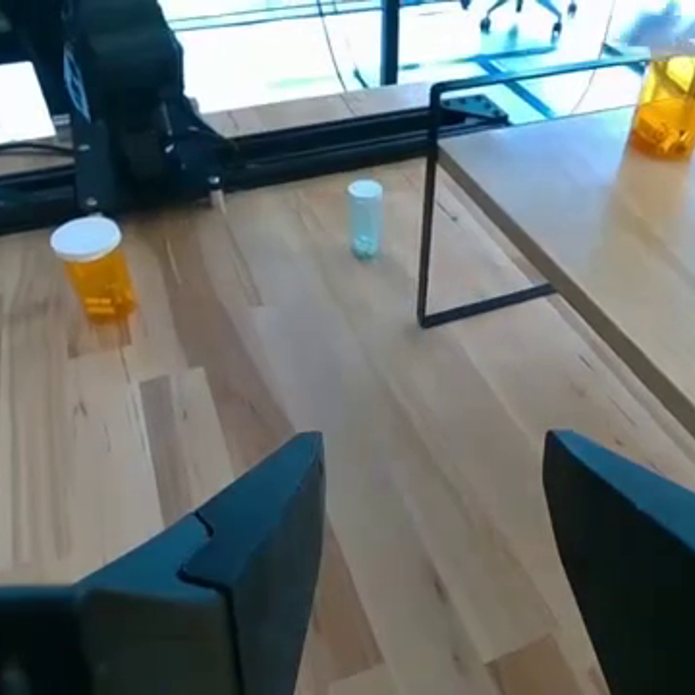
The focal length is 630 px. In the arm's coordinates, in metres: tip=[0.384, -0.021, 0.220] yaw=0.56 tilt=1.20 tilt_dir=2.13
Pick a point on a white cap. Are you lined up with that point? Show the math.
White cap: pixel (87, 238)
Spot straight below the gripper: below the picture
Offset right in the picture ≈ -0.219 m
Offset up in the picture ≈ 0.300 m
Picture right, in the arm's axes = (cos(yaw), sin(yaw)) = (cos(0.56), sin(0.56)) = (0.847, 0.531)
Picture up, in the arm's axes = (-sin(yaw), cos(yaw)) = (-0.531, 0.847)
Move = offset right × picture right + offset up × picture up = -0.219 × (0.847, 0.531) + 0.300 × (-0.531, 0.847) = (-0.345, 0.138) m
Target = tip + move = (0.384, -0.021) + (-0.345, 0.138) = (0.039, 0.117) m
Distance to move = √((-0.345)² + 0.138²) = 0.372 m
Lined up (within 0.02 m)? 0.372 ≥ 0.02, so no
